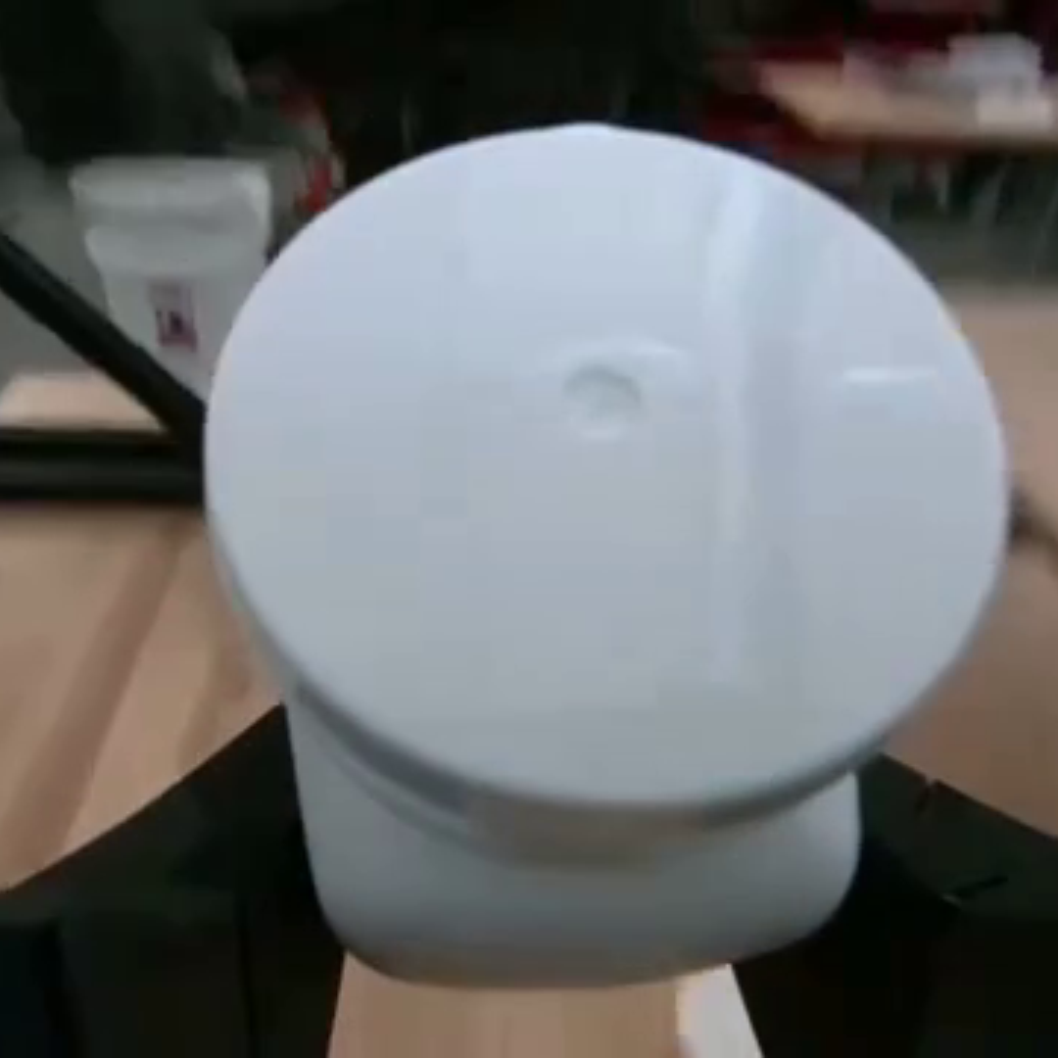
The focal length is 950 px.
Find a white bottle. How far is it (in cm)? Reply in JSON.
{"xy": [606, 474], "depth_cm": 4.7}
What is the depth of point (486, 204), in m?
0.05
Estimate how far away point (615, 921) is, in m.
0.06
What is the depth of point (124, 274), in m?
2.21
